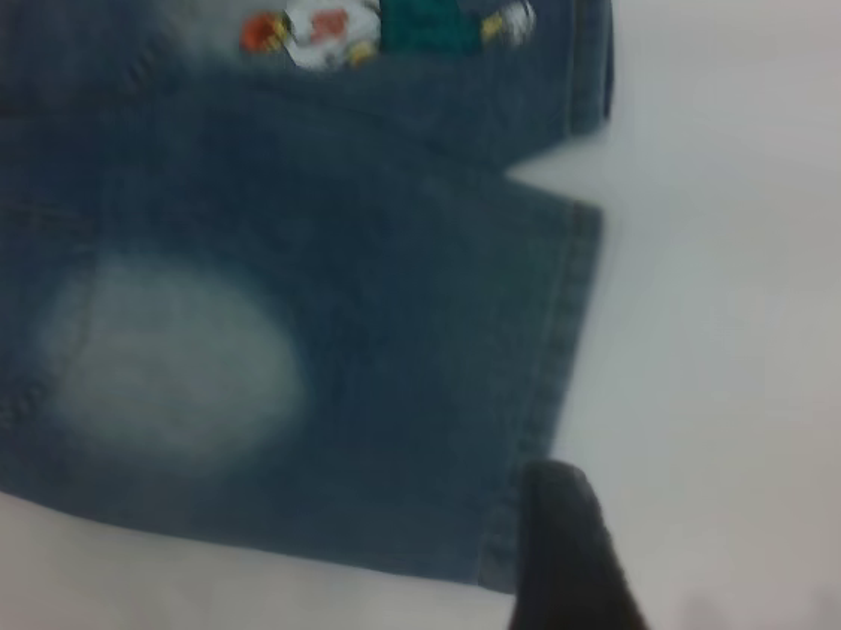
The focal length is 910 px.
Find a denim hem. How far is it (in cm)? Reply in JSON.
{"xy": [496, 571], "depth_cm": 39.0}
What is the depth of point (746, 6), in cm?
46.4
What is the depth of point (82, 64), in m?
0.54
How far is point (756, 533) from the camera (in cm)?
37.2
